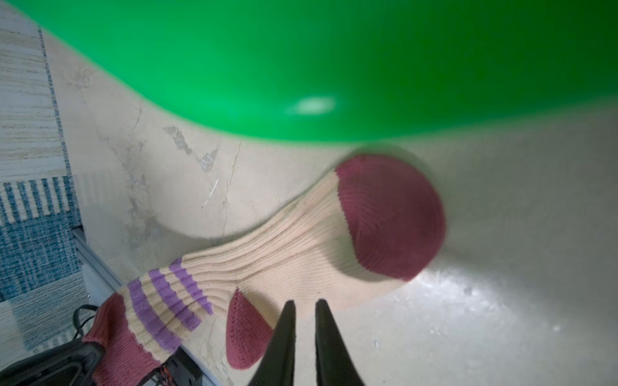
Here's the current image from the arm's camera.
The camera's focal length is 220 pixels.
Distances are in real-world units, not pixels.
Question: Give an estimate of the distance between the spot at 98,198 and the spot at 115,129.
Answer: around 0.144 m

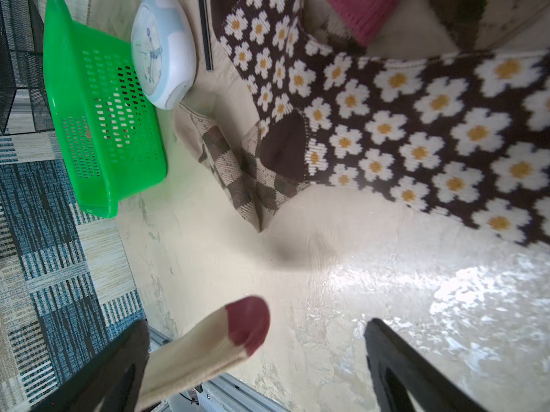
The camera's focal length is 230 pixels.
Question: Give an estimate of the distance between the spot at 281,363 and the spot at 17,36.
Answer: around 0.793 m

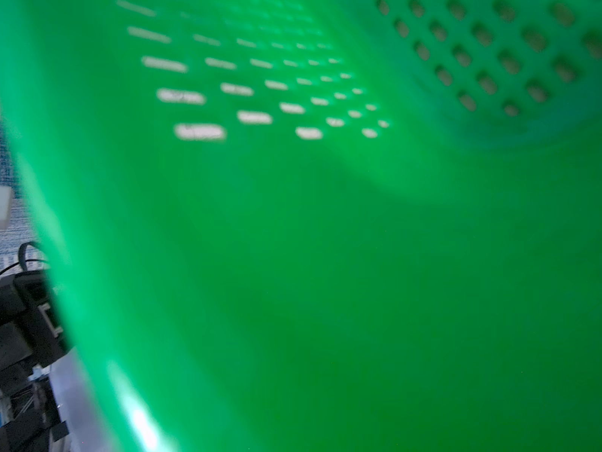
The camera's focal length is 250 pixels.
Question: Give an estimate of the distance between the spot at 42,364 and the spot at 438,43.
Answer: around 0.328 m

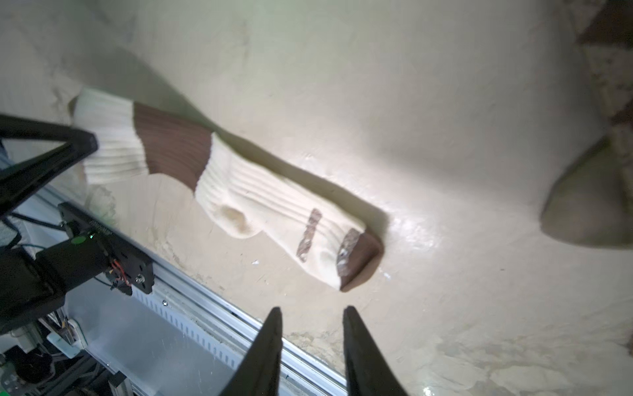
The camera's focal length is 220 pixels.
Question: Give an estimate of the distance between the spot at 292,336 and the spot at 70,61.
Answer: around 0.365 m

